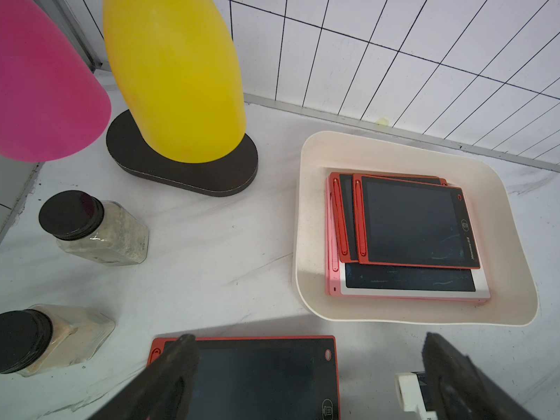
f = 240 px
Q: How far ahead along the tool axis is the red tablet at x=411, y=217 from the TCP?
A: Approximately 297 millimeters.
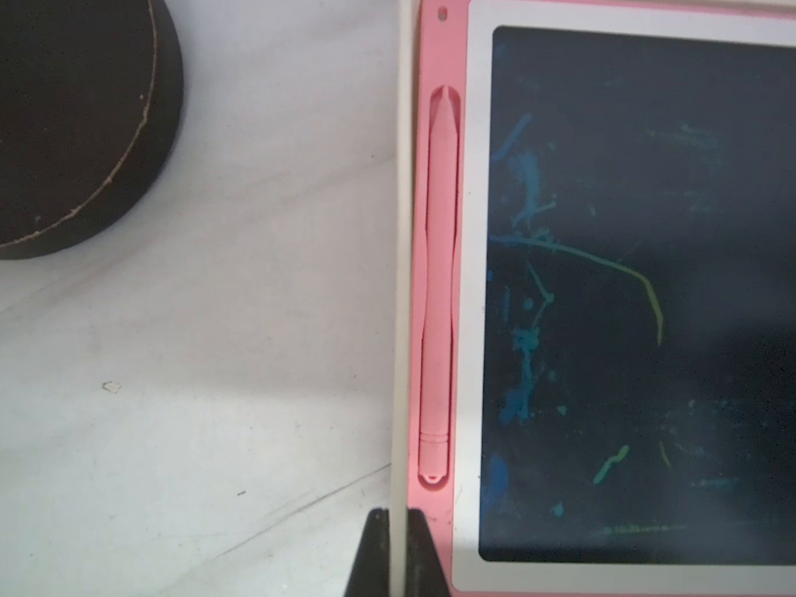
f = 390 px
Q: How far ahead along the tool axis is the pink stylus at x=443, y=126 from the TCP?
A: Approximately 70 millimeters.
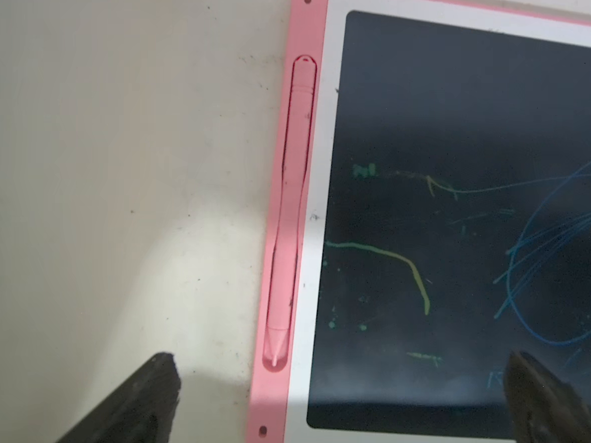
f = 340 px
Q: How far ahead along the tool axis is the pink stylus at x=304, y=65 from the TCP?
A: Approximately 79 millimeters.
